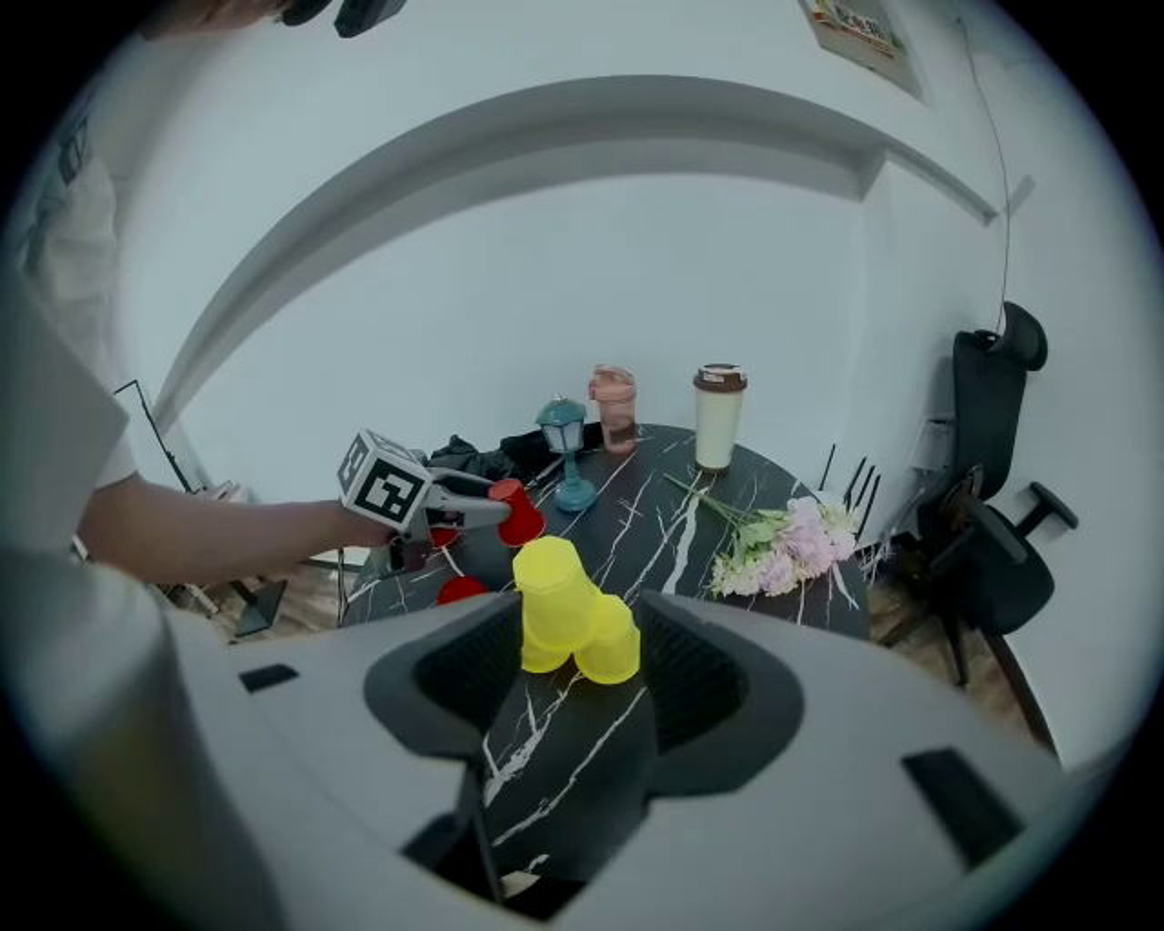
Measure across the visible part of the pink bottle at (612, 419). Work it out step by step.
Physical size: about 18.5 cm
Opposite edges: (612, 366), (612, 451)
Size in the image = 451 - 366 = 85 px
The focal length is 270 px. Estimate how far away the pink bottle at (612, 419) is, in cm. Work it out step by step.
Distance = focal length * physical size / size in the image = 270 * 18.5 / 85 = 58.8 cm
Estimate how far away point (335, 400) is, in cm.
75.8
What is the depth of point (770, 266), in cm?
51.5
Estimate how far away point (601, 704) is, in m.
0.209
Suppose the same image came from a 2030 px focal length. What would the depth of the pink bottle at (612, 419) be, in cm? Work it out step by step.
Distance = focal length * physical size / size in the image = 2030 * 18.5 / 85 = 441.8 cm
